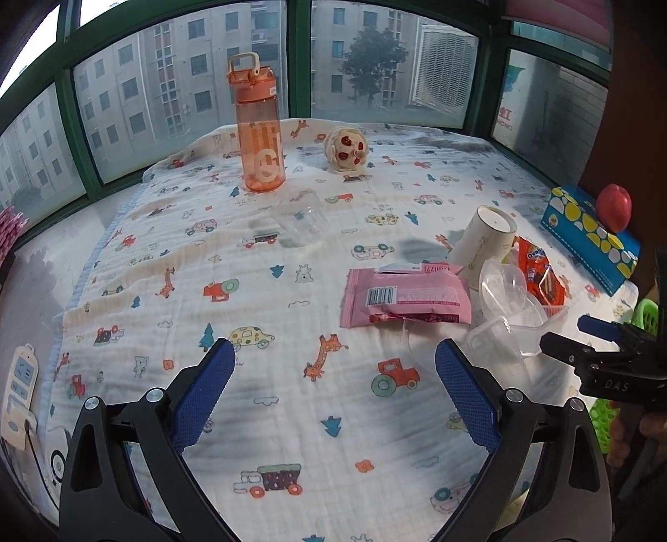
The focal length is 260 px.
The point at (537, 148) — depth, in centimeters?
79.7 cm.

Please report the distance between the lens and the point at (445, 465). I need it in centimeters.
14.9 cm.

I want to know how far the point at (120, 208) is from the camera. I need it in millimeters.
414 mm.

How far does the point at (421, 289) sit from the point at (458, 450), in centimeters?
15.6 cm.

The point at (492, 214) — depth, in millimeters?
257 mm.

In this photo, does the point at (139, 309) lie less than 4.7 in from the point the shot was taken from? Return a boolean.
False

